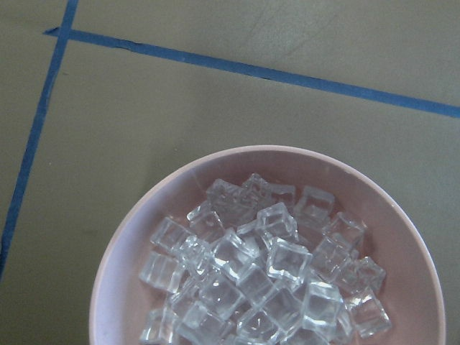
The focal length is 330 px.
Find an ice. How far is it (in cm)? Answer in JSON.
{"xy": [162, 272], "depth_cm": 24.2}
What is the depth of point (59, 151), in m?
0.297
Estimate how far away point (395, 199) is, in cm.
29.3
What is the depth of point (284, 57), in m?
0.304
